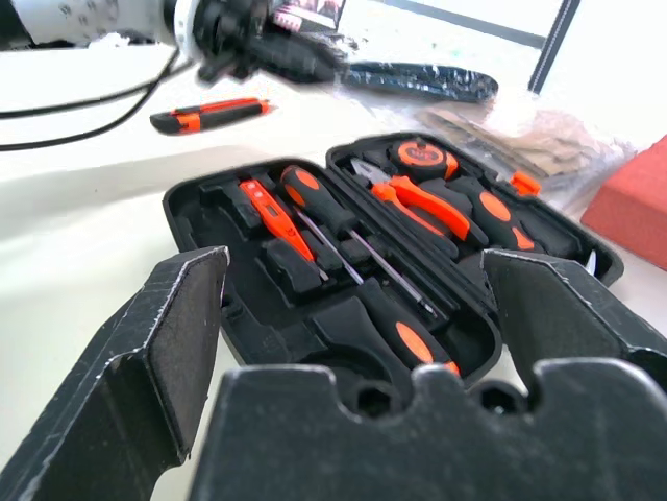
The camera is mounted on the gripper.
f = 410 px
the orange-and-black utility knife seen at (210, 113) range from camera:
18.3 inches
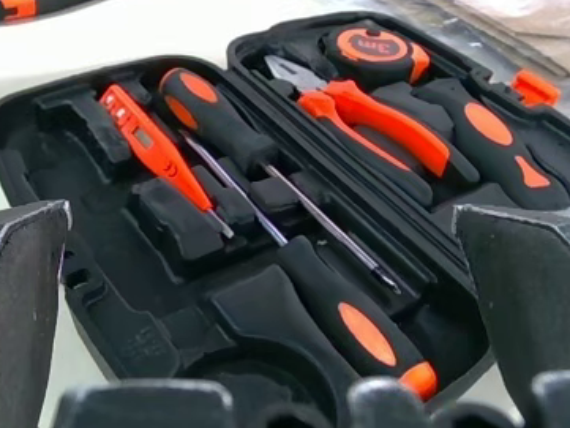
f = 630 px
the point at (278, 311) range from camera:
9.6 inches
